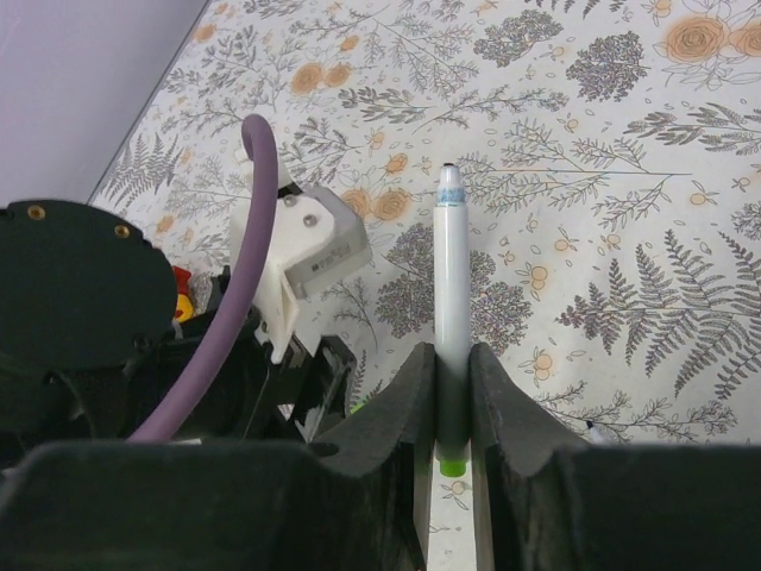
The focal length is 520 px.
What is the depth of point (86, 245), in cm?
15.9
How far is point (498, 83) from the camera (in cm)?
41.6
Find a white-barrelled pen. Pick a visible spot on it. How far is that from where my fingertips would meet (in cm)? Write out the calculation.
Where the fingertips would meet: at (452, 354), depth ≈ 14.9 cm
White-barrelled pen: at (452, 273), depth ≈ 13.0 cm
Forward = object depth − fingertip depth = 13.0 − 14.9 = -1.9 cm
Right of the fingertips ≈ 0.0 cm
Down from the fingertips ≈ -2.3 cm
Total distance = √(forward² + right² + down²) = √((-1.9)² + 0.0² + (-2.3)²) = 3.0 cm
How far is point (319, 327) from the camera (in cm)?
40.3
